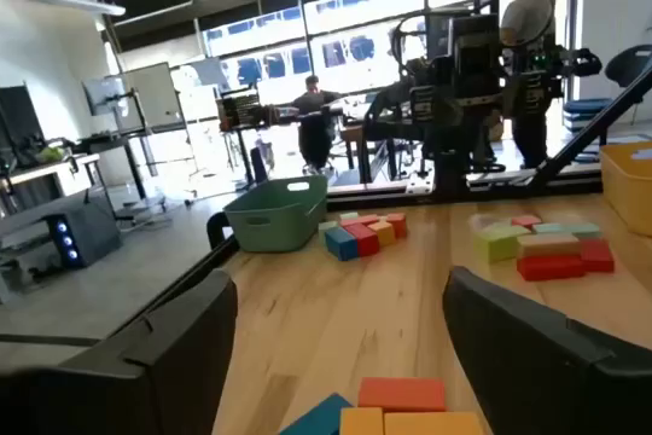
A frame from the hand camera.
- I'd like the distance from the camera to the red block at (539,267). Report lengths in centimeters. Format: JSON
- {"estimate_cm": 41.7}
- How far do the fingertips need to slide left or right to match up with the small orange block at (400,394) in centimeters? Format: JSON Positive means right.
- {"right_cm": 6.0}
- Tell me how much farther the gripper must advance to line up with the small orange block at (400,394). Report lengths in centimeters. Format: JSON
- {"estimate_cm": 12.7}
- Gripper needs to go left or right to reach the red block at (539,267)? Format: JSON
- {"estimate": "right"}
